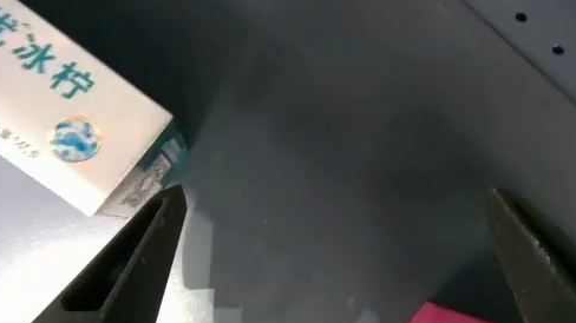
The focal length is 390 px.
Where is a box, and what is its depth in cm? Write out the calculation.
Pixel: (25, 90)
Endpoints: (3, 156), (80, 46)
Span in the image = sqrt((80 - 3)**2 + (156 - 46)**2) = 134 px
Real span ~ 4.1 cm
Distance from the camera = focal length * real span / span in the image = 390 * 4.1 / 134 = 11.9 cm
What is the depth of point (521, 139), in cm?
22.4
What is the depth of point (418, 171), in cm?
21.1
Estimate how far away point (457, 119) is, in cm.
21.8
